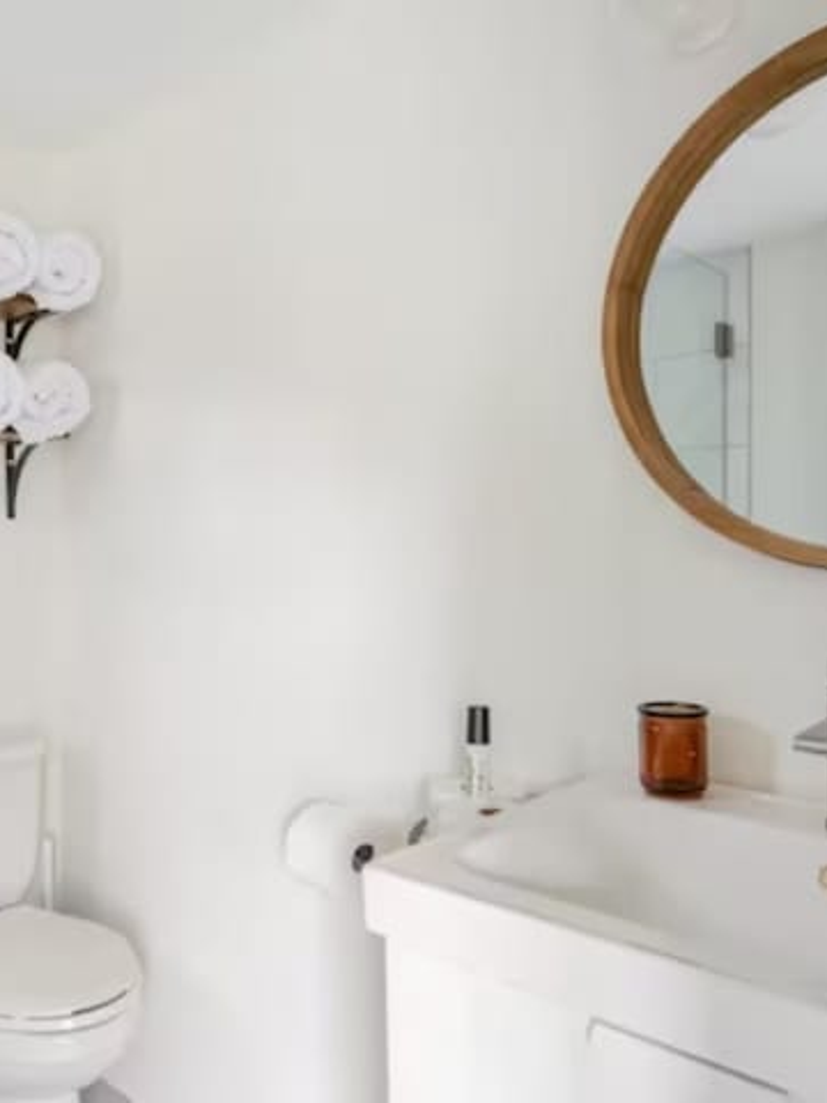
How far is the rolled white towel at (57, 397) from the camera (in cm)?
209.0
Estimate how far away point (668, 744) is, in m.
1.140
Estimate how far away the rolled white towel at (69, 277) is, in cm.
205.5
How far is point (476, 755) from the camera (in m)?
1.366
